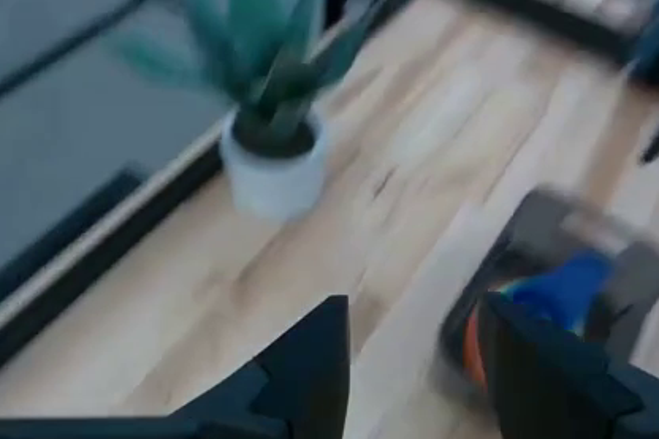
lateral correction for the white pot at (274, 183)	Left.
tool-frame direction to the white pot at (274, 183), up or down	Down.
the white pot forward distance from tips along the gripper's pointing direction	35.6 centimeters.
